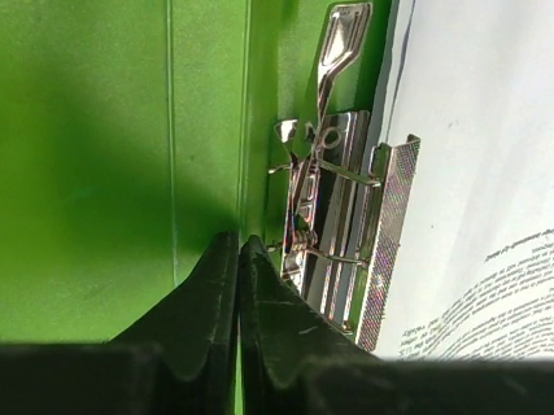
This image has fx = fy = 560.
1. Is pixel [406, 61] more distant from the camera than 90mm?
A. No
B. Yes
B. Yes
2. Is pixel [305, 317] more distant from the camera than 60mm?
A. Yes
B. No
A. Yes
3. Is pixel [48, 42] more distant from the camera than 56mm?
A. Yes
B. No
A. Yes
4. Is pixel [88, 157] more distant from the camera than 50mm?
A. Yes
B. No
A. Yes
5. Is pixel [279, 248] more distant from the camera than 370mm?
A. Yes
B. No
B. No
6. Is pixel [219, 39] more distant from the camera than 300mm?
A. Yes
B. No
B. No
